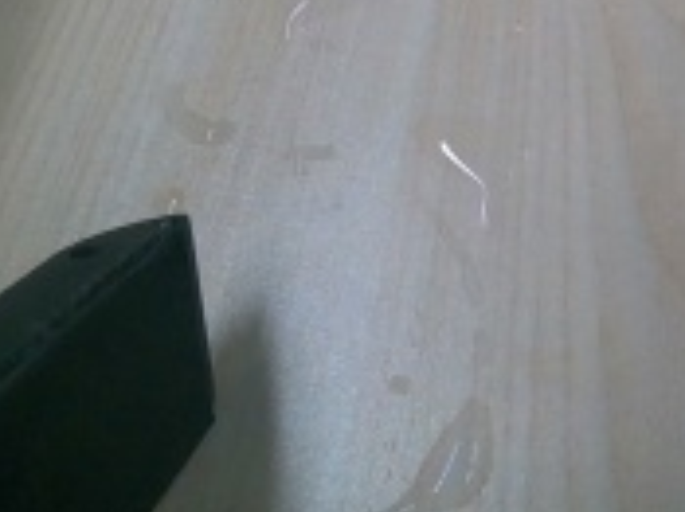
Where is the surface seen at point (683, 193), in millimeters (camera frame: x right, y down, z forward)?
(44, -8, 104)

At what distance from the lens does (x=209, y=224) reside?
115 mm

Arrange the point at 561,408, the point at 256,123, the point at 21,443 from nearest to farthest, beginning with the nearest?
the point at 21,443, the point at 561,408, the point at 256,123

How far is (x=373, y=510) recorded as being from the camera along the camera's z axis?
0.097 meters

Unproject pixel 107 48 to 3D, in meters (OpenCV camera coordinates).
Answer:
(-0.032, -0.030, 0.129)

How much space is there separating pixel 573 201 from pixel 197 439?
0.171 ft

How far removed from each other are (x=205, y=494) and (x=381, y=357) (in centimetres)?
2.4

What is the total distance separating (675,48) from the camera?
112 mm

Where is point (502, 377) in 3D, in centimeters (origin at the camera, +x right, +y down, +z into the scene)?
(1.9, 1.4, 9.9)

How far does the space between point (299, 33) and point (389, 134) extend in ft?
0.072

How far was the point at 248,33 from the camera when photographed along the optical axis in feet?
0.412

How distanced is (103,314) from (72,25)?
7.1cm

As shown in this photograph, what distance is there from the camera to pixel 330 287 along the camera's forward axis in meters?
0.108

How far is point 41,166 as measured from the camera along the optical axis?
0.402 feet

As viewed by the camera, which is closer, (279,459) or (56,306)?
(56,306)

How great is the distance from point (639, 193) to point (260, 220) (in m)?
0.049

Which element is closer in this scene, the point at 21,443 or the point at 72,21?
the point at 21,443

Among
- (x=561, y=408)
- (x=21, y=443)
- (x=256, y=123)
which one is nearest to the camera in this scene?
(x=21, y=443)

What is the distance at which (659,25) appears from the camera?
11.4 centimetres

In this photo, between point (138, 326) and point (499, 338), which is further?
point (499, 338)

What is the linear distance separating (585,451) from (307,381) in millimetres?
33

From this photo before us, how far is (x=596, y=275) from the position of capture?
4.01 inches

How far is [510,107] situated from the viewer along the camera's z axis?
113 mm
